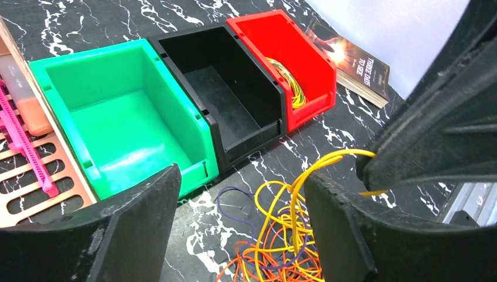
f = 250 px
Query: Provide the 3D position vector of the book in the camera's frame, axes x right, y down, z forward, in inches.
Result: (9.9, -6.0, 21.0)
